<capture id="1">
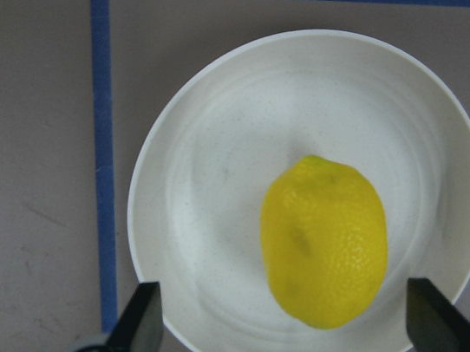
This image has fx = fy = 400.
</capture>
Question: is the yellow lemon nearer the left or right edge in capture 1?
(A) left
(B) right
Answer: B

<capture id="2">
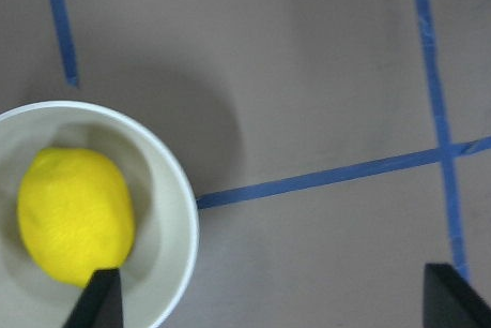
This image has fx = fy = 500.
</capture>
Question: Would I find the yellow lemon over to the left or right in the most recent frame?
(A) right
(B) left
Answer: B

